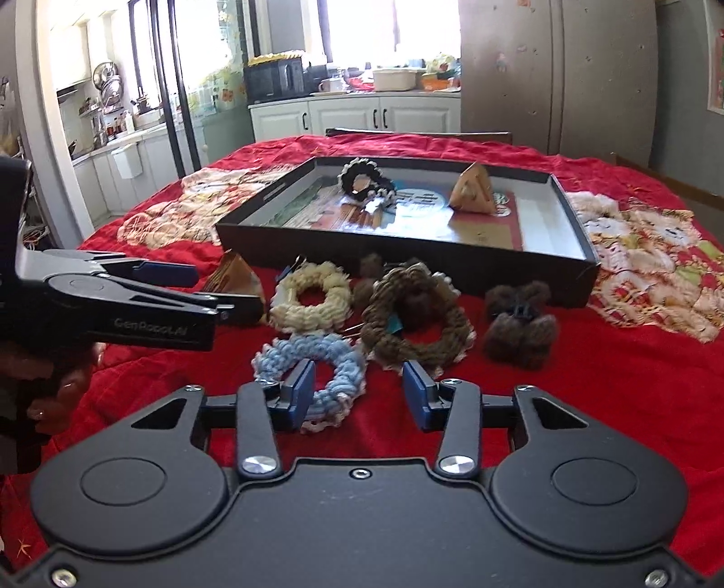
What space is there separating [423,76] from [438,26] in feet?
1.426

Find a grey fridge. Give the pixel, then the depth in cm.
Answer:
(557, 73), 99.6 cm

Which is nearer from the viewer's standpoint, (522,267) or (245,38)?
(522,267)

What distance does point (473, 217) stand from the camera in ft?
1.092

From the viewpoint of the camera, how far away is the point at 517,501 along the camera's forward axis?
0.043m

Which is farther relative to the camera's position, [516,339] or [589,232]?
[589,232]

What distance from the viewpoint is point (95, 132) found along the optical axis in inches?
104.46

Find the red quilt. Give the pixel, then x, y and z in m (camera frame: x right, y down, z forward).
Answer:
(611, 385), at (0.153, 0.061, 0.156)

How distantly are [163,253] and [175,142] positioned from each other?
1.704m

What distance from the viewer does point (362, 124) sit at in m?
1.790

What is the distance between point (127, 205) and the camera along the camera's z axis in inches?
105.88

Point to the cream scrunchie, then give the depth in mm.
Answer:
(312,294), 248 mm

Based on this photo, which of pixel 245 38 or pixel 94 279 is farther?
pixel 245 38

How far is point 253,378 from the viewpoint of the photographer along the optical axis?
0.189 metres

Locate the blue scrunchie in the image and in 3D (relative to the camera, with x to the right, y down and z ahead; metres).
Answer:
(348, 371), at (-0.006, 0.046, 0.174)

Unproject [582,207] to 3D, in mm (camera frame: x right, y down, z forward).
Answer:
(280, -96, 350)

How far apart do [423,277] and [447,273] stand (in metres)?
0.038

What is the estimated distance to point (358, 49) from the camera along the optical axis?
6.302 ft

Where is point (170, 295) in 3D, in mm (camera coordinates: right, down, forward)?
(-94, 6, 149)

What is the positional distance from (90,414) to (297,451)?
0.508 feet

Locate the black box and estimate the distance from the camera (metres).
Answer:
[407, 248], 0.234 metres

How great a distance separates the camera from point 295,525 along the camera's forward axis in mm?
41
